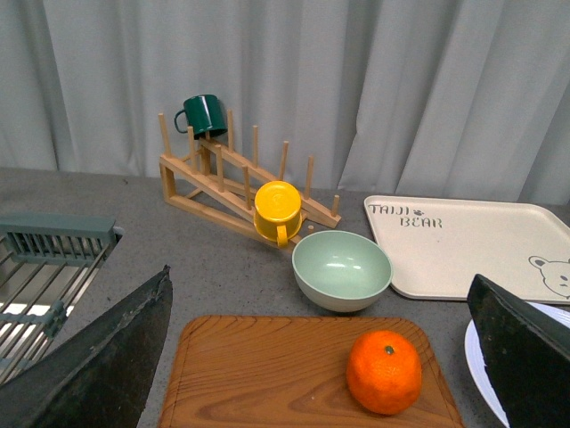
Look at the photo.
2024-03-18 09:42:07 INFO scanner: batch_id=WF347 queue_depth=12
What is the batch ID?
WF347
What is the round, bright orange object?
An orange
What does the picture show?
A robot gripper faces a dark tabletop with a wooden rack holding mugs, a pale green bowl, an orange on a brown board, a cream tray and a plate.
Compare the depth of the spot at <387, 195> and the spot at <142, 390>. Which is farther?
the spot at <387, 195>
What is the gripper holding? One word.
Nothing
